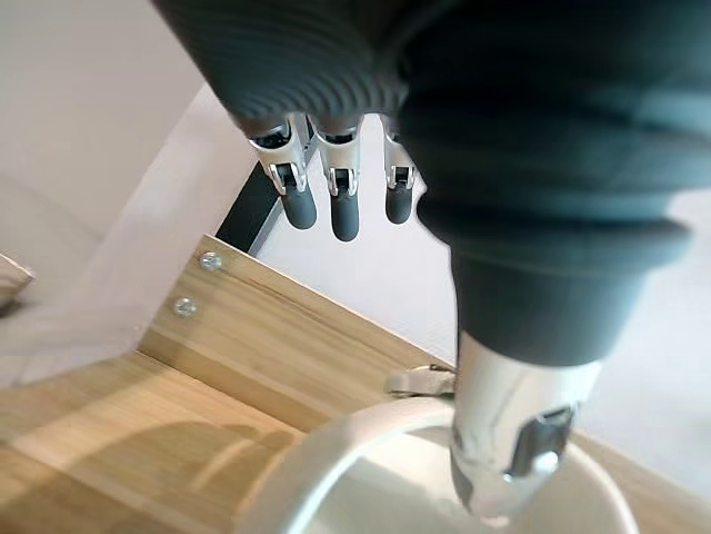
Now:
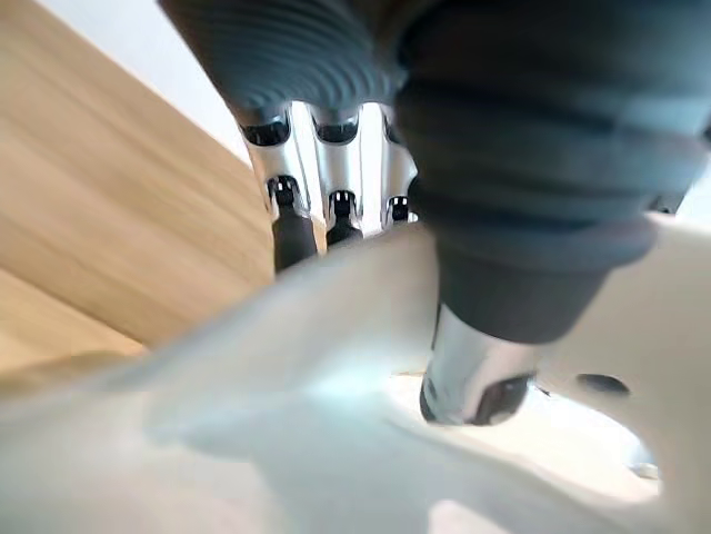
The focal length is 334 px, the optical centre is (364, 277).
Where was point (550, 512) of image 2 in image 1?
out of view
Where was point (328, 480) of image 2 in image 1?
out of view
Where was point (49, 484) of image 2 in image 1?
out of view
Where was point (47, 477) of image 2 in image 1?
out of view
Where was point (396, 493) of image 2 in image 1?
out of view
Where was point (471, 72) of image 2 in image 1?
on the gripper
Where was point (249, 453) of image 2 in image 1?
out of view
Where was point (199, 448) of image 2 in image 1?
out of view
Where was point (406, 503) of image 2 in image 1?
out of view
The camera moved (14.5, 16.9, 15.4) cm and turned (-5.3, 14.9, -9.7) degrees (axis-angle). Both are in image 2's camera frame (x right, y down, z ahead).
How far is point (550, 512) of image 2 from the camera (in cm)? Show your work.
In image 1: out of view, so can't triangulate
Depth ~ 11.4 cm
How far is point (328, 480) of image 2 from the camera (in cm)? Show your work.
In image 1: out of view, so can't triangulate
Depth ~ 11.5 cm
